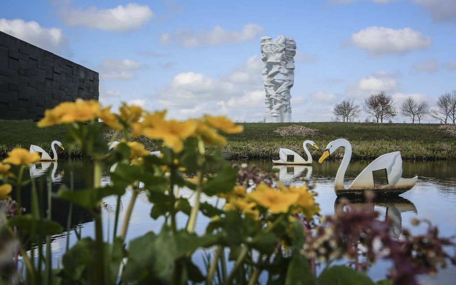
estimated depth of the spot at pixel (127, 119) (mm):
455
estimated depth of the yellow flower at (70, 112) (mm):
435
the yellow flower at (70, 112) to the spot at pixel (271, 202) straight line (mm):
148
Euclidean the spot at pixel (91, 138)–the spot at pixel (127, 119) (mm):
32
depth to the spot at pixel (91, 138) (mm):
435
